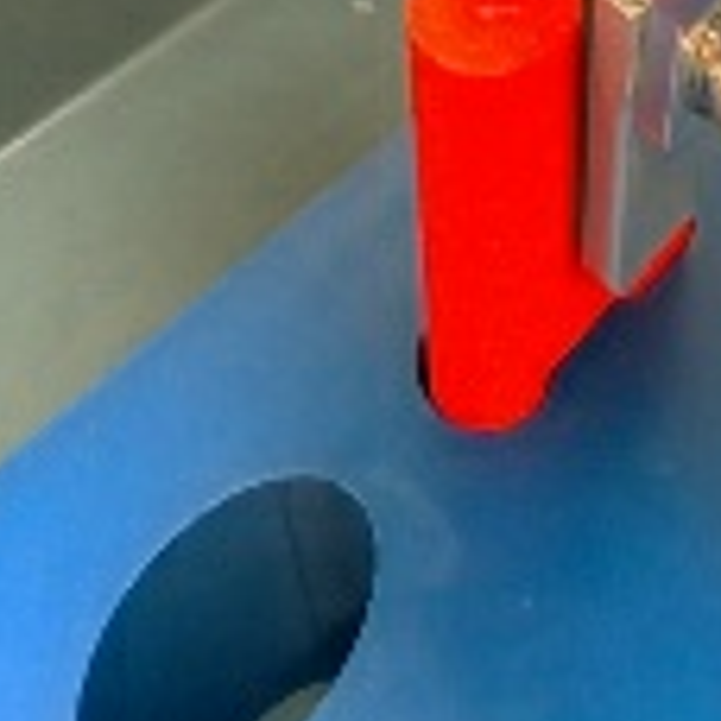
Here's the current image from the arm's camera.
> What's the depth of the point at (622, 559) in this frame? (Unit: centimeters) Just the number.
14.2
> Which is closer to where the photo was taken from, the point at (698, 496) or the point at (224, 388)?
point at (698, 496)
> Distance of the point at (686, 281) from camera < 7 cm? Write 1 for yes and 0 for no.
0
> the point at (496, 616) or the point at (104, 268) nearer to camera
point at (496, 616)
